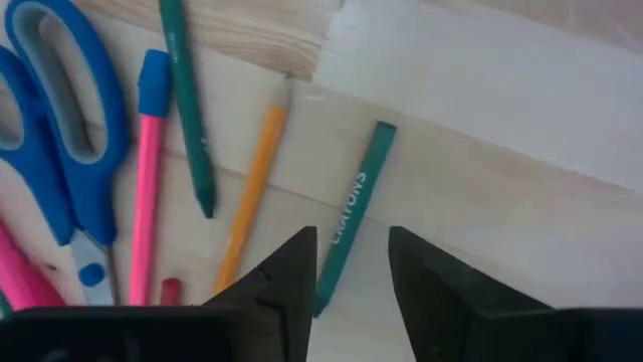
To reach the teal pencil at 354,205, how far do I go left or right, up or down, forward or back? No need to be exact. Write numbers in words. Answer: Zero centimetres right, zero centimetres up, two centimetres forward.
